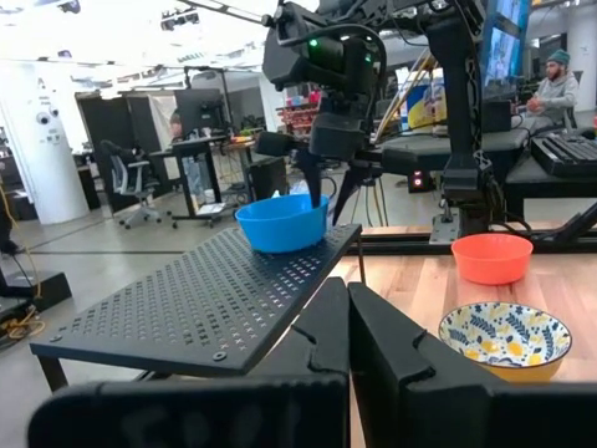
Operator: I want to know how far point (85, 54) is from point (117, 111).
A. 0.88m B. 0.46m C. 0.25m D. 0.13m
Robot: A.
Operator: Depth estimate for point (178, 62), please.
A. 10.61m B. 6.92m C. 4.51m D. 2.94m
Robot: C.
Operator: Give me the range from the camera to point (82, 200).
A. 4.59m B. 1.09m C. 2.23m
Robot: A.
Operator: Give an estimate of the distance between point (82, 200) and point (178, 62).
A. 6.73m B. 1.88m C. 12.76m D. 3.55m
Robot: B.
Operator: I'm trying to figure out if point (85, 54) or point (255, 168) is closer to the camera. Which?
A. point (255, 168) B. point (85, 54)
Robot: A.
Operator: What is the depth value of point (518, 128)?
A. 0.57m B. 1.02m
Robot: B.
